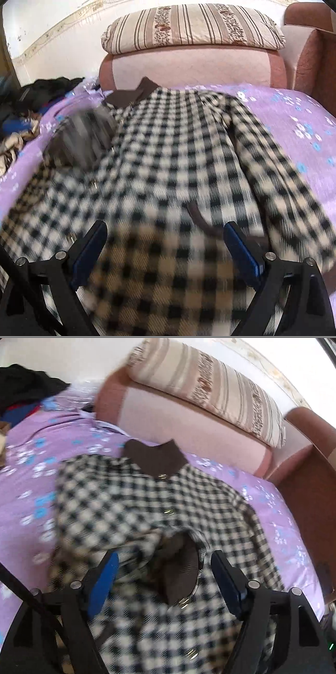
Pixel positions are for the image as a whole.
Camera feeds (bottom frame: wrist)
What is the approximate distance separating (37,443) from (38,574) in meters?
0.324

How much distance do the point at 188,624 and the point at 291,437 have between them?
97.6 centimetres

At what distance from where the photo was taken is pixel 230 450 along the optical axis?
584 mm

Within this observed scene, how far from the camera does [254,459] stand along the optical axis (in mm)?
630

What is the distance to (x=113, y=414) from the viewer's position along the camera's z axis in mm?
444

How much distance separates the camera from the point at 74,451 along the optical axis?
1.092 ft

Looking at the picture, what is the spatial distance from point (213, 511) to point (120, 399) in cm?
45.0

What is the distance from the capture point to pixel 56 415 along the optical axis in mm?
330

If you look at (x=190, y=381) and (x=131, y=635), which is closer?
(x=131, y=635)

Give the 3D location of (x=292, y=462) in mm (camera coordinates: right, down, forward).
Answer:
(673, -240, 639)

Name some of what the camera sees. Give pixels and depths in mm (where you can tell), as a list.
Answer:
- coat (140, 498): 317 mm
- bed (11, 498)

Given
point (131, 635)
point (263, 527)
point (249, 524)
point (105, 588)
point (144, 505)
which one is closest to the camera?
point (105, 588)

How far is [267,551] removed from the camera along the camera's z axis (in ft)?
1.043

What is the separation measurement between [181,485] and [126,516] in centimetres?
17.5

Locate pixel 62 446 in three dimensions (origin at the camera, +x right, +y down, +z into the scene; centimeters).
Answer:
(-27.2, -15.7, 32.5)

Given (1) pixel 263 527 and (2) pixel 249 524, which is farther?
(1) pixel 263 527

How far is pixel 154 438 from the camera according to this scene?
20.43 inches

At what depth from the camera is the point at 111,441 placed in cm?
41.9
